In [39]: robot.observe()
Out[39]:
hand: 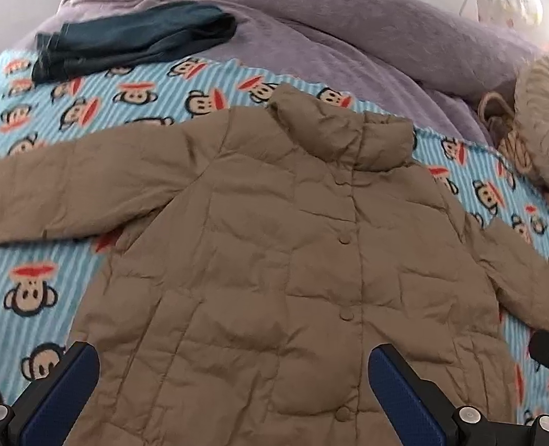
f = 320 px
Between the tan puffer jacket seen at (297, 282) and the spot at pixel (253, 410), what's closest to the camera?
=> the spot at pixel (253, 410)
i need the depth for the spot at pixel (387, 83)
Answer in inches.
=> approx. 25.8 in
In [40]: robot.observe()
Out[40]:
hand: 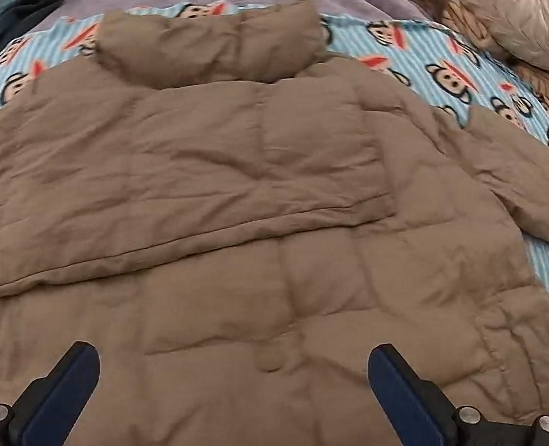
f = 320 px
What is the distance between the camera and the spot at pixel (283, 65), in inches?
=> approx. 11.4 in
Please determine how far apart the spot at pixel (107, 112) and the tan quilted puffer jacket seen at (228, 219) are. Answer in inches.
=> approx. 5.2 in
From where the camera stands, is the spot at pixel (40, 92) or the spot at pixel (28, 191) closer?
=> the spot at pixel (28, 191)
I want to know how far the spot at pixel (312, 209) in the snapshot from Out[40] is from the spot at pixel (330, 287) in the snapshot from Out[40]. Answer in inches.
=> approx. 2.2 in
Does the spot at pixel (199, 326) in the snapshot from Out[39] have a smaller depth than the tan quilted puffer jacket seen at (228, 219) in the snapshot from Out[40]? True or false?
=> false
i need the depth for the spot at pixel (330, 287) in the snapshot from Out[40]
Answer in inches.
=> approx. 8.4 in
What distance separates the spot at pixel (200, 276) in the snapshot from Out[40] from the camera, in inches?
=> approx. 7.7 in
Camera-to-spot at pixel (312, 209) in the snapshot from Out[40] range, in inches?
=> approx. 8.9 in
